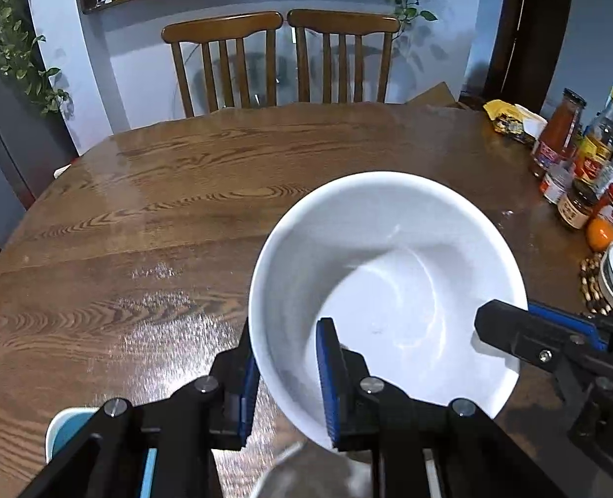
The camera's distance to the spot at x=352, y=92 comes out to 1.163 m.
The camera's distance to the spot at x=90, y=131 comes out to 1.022 m.
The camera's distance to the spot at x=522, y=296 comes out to 0.104 m.
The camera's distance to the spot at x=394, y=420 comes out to 0.062 m.
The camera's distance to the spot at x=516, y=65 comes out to 2.239 m.
